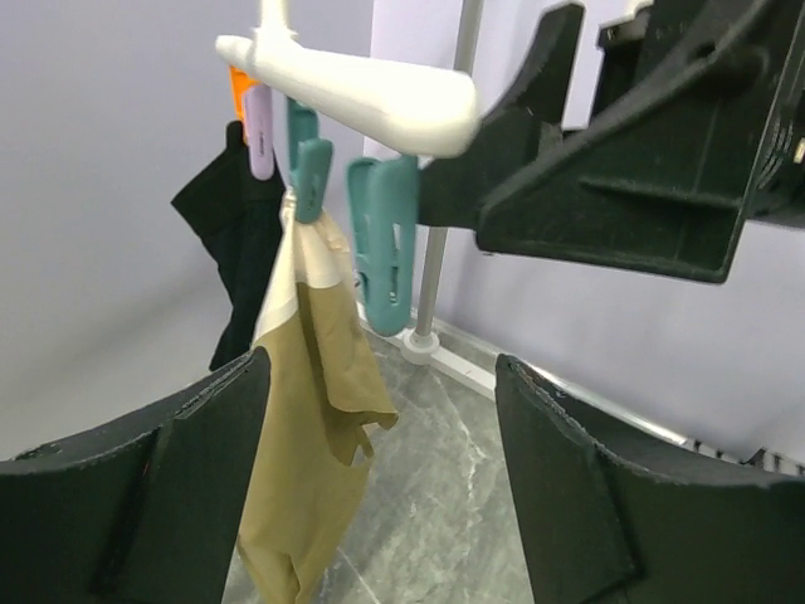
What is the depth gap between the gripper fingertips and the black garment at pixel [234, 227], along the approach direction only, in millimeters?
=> 206 millimeters
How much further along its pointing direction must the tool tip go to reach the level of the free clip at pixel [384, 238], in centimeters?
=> 3.5 centimeters
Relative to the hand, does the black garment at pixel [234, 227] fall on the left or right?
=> Left
